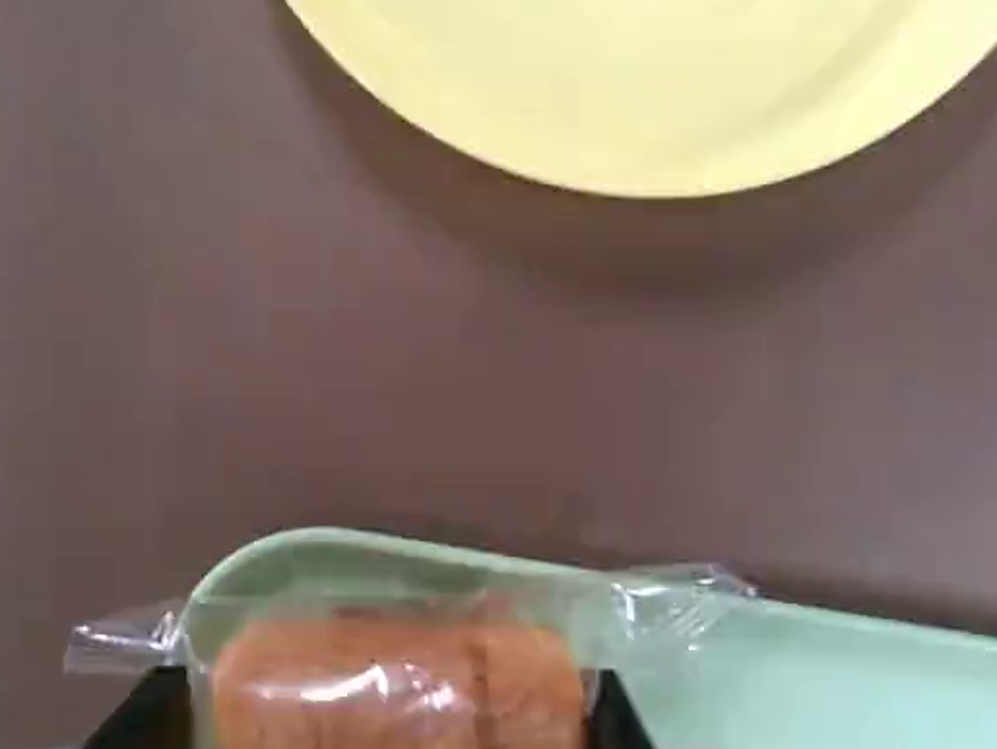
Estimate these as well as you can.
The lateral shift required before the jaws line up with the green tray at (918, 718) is 0.13 metres right.
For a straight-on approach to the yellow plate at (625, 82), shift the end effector 0.05 metres right and 0.13 metres up.
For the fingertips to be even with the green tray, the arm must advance 0.03 metres.
